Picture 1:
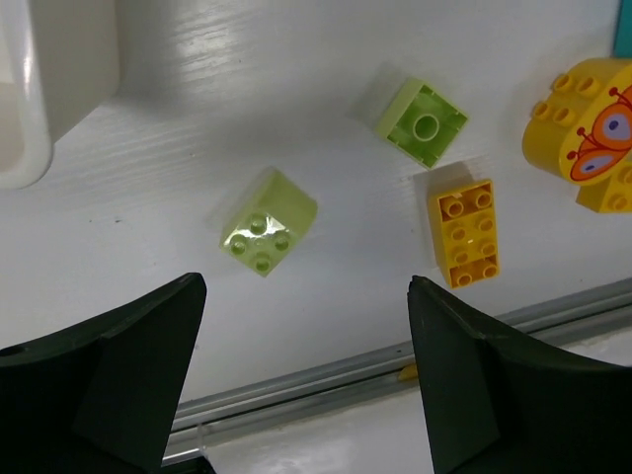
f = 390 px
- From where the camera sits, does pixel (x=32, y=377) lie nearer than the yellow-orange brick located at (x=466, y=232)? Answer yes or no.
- Yes.
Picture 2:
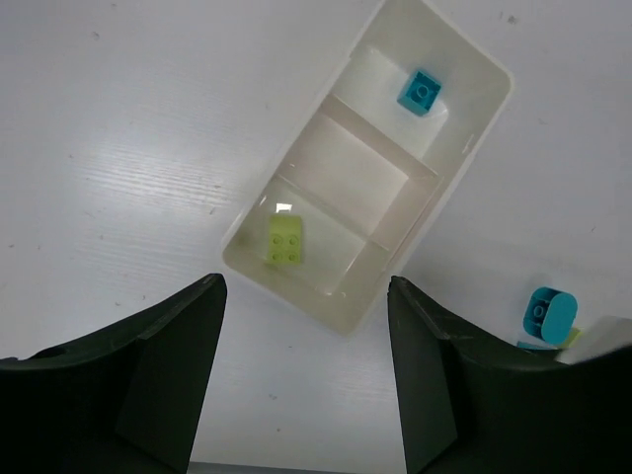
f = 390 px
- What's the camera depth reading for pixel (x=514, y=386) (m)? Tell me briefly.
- 0.047 m, roughly.
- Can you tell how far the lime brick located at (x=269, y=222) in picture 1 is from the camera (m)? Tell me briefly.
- Maybe 0.200 m.
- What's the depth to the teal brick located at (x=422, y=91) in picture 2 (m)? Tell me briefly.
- It's roughly 0.404 m from the lens.
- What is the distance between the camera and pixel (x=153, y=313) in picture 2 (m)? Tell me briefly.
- It's 0.103 m away.
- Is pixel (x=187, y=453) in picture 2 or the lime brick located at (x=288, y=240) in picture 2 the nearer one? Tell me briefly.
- Pixel (x=187, y=453) in picture 2 is closest.
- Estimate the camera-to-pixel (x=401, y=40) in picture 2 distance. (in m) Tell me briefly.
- Approximately 0.373 m.
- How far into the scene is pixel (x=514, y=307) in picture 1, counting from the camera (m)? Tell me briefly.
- The camera is 0.273 m from pixel (x=514, y=307) in picture 1.
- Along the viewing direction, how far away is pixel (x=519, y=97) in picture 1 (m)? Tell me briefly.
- 0.205 m from the camera.
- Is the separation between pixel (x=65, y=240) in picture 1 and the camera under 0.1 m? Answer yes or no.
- No.
